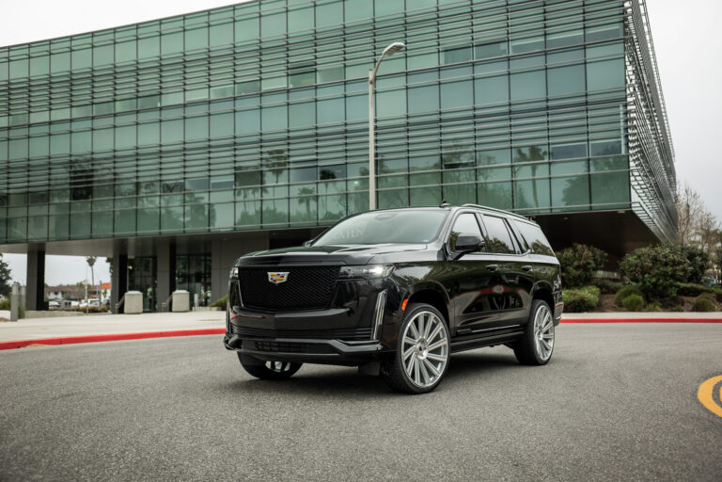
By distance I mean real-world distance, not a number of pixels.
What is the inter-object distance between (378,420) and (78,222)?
126ft

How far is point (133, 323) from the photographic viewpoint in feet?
65.7

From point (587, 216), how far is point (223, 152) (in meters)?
19.9

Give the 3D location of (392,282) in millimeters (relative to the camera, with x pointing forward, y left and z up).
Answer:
(5820, -290, -385)

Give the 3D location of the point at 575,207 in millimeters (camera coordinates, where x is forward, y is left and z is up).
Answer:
(28688, -9748, 1514)

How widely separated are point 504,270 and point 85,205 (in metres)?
36.5

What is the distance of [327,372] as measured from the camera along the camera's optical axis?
7.68 m

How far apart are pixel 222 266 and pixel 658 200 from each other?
87.6 feet

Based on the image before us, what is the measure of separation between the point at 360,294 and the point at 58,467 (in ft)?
9.21

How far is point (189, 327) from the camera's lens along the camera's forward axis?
16.9 m

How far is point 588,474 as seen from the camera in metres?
3.58

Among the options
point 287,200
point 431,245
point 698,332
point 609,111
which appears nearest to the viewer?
point 431,245

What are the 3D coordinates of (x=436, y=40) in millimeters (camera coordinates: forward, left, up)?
(32031, -3834, 10122)

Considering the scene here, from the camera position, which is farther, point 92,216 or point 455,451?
point 92,216

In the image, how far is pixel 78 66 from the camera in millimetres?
39969

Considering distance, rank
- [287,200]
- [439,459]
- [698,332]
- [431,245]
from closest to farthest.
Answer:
[439,459] → [431,245] → [698,332] → [287,200]

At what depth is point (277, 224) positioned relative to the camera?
3459 centimetres

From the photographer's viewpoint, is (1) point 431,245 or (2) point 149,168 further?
(2) point 149,168

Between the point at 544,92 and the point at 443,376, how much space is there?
2578 cm

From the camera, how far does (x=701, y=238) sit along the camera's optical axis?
56.2 metres

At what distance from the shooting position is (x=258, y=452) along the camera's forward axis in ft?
13.2

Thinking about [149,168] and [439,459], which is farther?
[149,168]

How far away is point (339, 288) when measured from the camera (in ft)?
18.9
